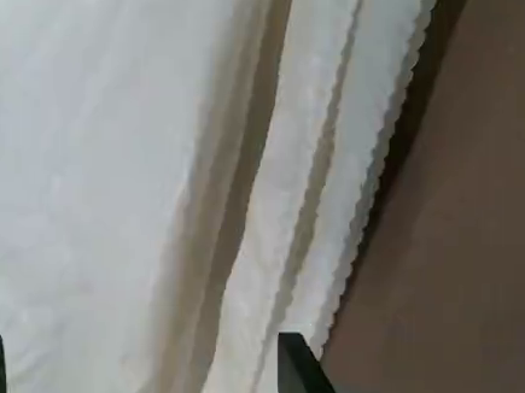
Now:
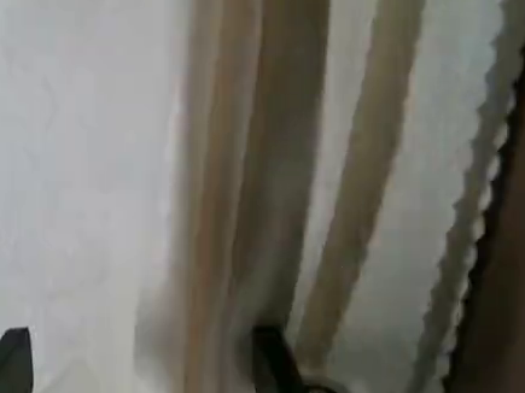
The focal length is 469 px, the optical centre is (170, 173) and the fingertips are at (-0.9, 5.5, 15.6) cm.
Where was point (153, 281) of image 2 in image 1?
[141, 300]
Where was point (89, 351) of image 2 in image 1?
[64, 345]
